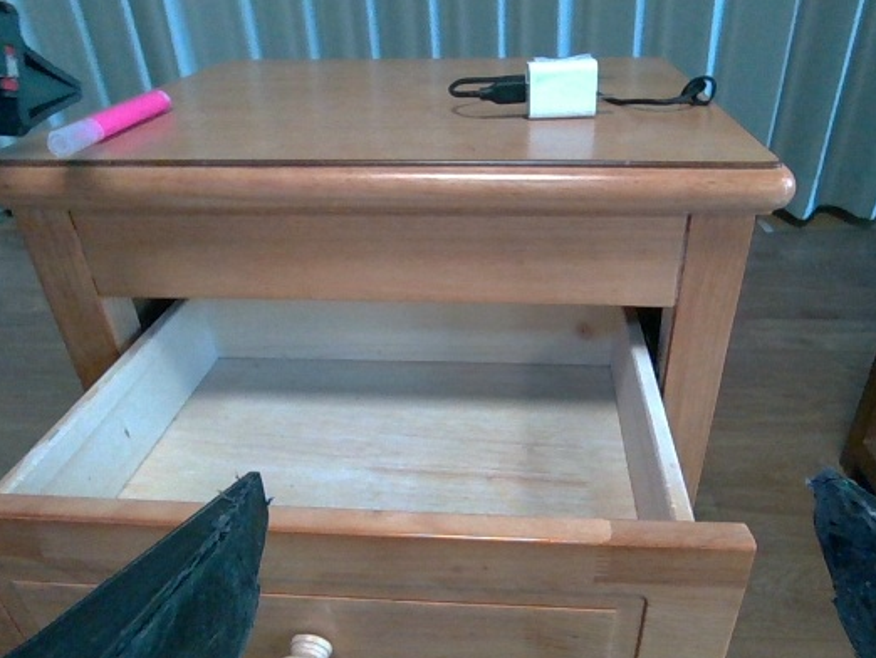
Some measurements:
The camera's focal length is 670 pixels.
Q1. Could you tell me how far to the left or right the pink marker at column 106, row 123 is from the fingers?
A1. I'd say 24.9cm left.

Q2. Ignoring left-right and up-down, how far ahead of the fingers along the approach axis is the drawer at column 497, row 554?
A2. About 10.4cm, forward only.

